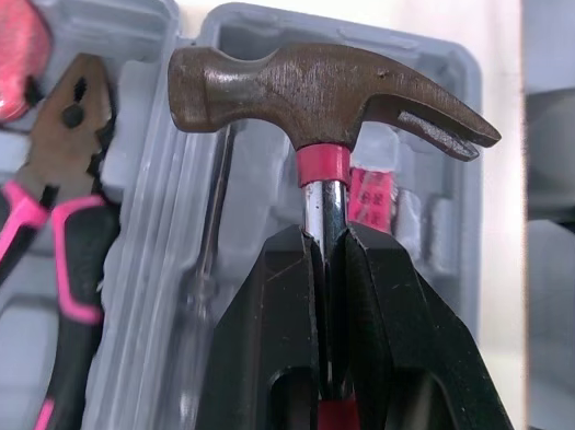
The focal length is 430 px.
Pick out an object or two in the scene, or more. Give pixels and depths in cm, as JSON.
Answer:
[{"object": "hammer", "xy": [318, 91], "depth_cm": 9.7}]

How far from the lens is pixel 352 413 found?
7.9 centimetres

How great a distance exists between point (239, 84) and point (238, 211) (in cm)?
7.1

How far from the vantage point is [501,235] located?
186 mm

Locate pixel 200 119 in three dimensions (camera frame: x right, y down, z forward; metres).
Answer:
(-0.020, -0.022, 0.101)

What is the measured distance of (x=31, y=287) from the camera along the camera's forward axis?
151 millimetres

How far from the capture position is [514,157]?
199 millimetres

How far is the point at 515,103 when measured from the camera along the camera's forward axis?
0.675ft

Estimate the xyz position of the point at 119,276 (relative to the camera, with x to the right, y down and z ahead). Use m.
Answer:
(-0.059, 0.022, 0.151)

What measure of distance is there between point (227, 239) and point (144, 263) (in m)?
0.031

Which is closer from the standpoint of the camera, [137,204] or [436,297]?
[436,297]

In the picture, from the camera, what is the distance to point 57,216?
0.491 ft

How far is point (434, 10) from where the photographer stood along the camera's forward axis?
209 millimetres

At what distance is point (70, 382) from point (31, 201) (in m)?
0.063

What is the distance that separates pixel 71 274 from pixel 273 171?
8.1 centimetres

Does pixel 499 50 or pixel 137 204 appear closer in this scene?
pixel 137 204

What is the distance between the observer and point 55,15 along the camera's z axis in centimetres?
17.1
